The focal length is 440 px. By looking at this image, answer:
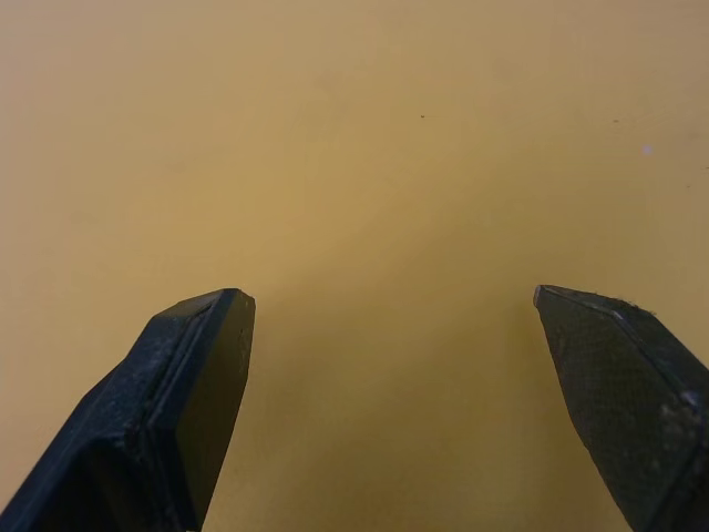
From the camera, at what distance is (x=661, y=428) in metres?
0.061

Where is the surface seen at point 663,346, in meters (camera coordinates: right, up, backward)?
(0.047, -0.012, -0.066)

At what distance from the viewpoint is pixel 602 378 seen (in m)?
0.076

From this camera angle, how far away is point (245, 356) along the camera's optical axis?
0.093m

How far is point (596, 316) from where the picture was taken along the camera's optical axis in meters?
0.077

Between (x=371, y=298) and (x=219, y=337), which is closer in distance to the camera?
(x=219, y=337)

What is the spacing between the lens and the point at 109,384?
6.3 centimetres

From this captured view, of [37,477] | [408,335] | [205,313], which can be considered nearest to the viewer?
[37,477]

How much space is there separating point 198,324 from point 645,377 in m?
0.070

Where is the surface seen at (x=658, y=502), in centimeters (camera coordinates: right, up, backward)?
(4.3, -3.4, -6.2)

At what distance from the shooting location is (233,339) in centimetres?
8.3

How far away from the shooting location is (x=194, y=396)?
0.064 metres

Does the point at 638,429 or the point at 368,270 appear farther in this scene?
the point at 368,270

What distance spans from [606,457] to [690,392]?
2.2 cm

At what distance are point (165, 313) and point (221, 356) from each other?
1.4cm

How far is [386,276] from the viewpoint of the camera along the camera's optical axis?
114 mm

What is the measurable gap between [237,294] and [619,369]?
70 mm

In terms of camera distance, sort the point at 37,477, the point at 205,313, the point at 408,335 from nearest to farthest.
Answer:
the point at 37,477 → the point at 205,313 → the point at 408,335

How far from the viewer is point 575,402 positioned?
8.6cm

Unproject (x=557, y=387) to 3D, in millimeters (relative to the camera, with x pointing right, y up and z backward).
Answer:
(43, -26, -92)
